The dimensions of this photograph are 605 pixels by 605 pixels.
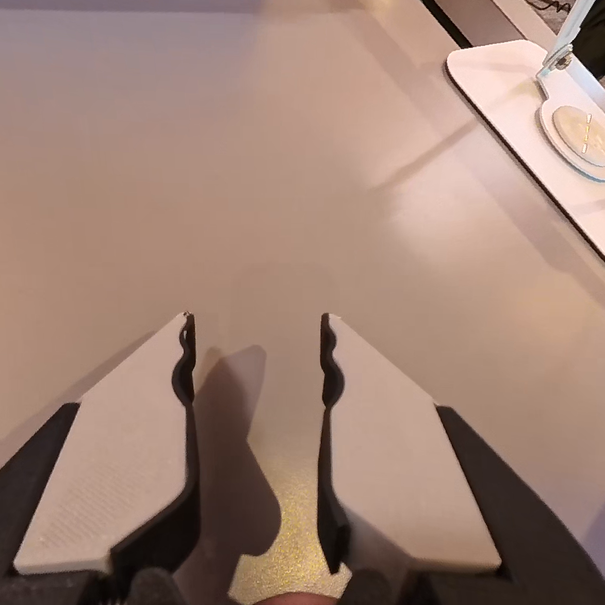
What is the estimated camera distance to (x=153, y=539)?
6.0 cm

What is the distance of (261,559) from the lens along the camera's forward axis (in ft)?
0.45

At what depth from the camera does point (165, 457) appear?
0.241 feet

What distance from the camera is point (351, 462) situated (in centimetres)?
7.6

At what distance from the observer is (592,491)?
21.8cm

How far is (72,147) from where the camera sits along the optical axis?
0.619 feet

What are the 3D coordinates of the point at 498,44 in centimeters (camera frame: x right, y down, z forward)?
(16.6, -22.0, 42.7)

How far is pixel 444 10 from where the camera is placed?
0.42 meters

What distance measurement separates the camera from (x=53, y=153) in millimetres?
182

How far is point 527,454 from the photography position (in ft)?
0.70
